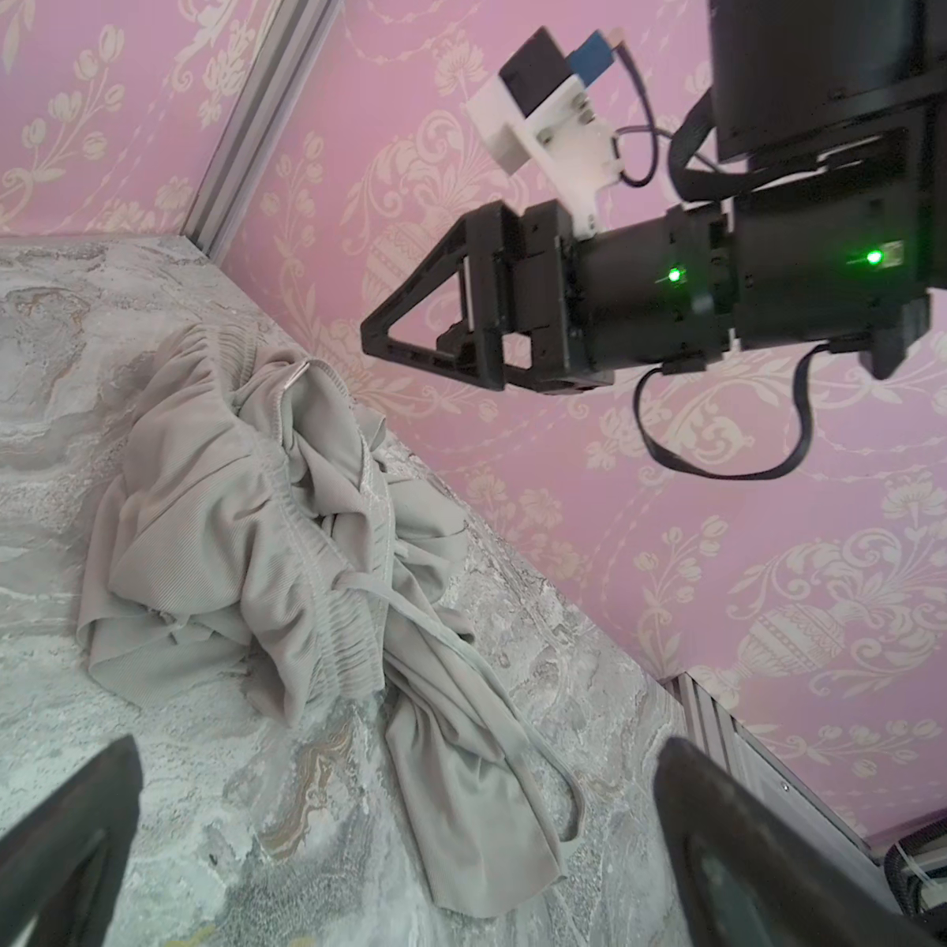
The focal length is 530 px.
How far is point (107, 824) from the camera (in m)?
0.084
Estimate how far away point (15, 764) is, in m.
0.210
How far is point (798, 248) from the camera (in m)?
0.181
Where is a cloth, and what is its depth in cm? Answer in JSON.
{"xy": [271, 557], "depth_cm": 26.3}
